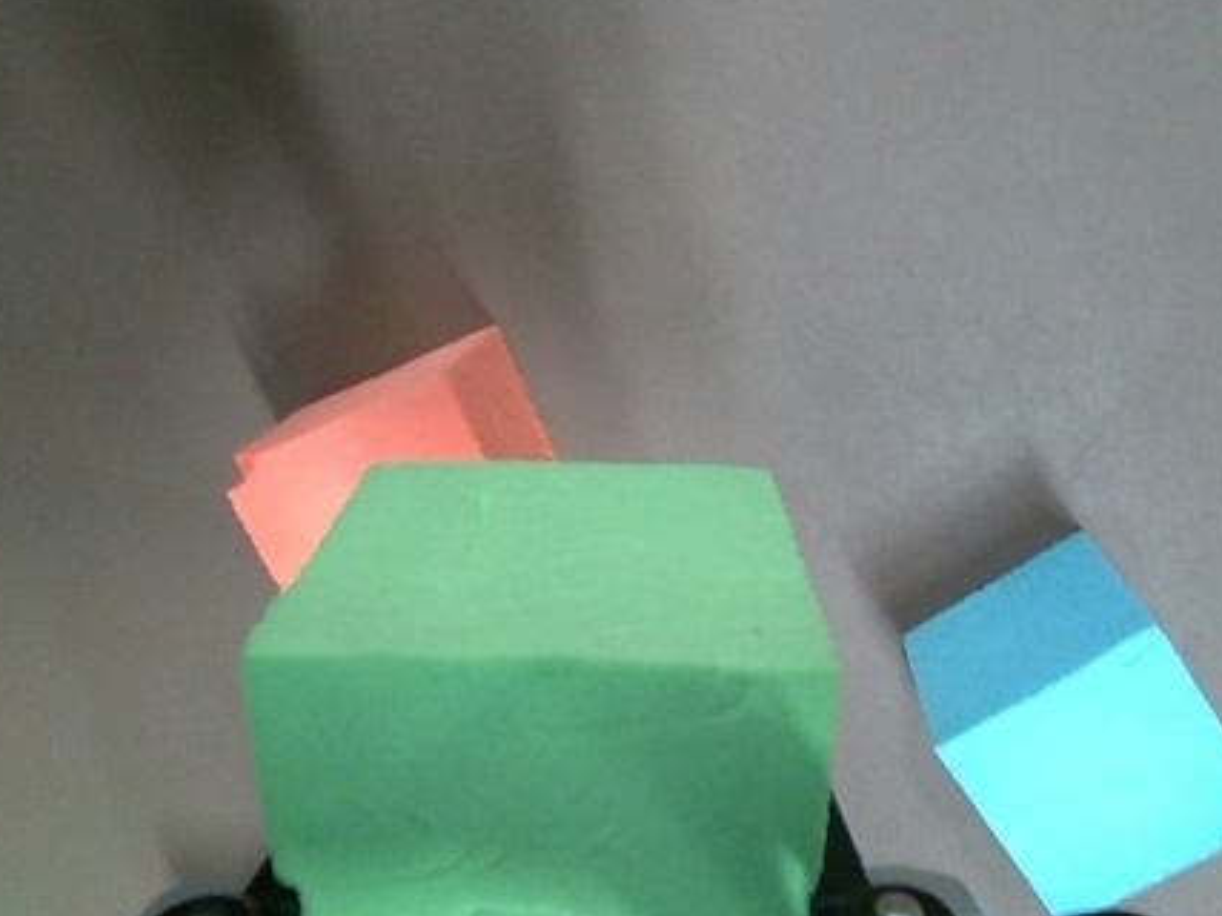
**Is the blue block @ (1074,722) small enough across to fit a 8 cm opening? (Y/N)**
Y

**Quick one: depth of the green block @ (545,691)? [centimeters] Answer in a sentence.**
The depth of the green block @ (545,691) is 10.8 cm.

